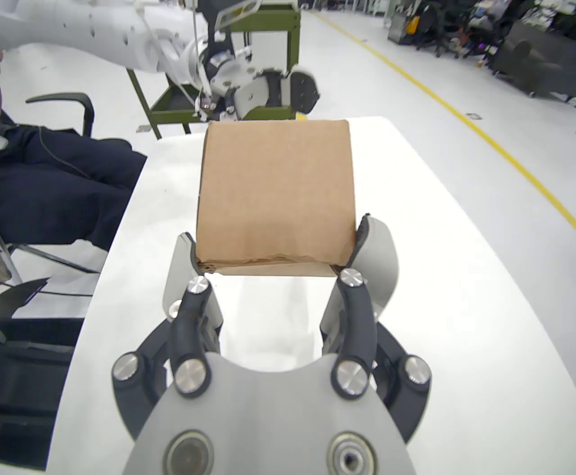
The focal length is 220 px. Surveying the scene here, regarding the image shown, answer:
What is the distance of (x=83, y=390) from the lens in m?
0.22

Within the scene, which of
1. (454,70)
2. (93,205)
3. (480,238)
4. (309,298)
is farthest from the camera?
(454,70)

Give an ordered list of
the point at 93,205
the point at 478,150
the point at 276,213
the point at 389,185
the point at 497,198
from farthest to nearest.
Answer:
the point at 478,150 → the point at 497,198 → the point at 93,205 → the point at 389,185 → the point at 276,213

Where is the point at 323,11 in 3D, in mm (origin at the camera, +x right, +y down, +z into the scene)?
(827, -4061, 3746)

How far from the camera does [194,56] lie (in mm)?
289

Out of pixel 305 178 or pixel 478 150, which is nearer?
pixel 305 178

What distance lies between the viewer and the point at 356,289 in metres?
0.08

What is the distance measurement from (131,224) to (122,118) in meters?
1.87

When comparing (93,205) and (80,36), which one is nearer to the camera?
(80,36)

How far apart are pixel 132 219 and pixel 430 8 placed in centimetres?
359.8

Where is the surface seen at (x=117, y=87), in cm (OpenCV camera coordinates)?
(-163.5, -140.5, 204.5)

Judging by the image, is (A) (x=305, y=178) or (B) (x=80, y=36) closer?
(A) (x=305, y=178)

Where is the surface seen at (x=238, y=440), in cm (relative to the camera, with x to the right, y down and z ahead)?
(-0.9, 4.5, 4.3)

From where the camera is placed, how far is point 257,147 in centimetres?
10.7

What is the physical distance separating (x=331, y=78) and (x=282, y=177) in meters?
2.39

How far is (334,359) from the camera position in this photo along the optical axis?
0.198 ft

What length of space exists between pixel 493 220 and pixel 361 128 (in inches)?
43.19

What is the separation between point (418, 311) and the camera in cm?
26.2

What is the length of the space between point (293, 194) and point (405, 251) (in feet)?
0.92

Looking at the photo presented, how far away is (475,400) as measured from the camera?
0.20m

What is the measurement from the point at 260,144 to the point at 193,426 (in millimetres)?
107

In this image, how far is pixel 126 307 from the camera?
0.922 feet

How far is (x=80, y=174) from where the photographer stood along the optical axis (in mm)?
524
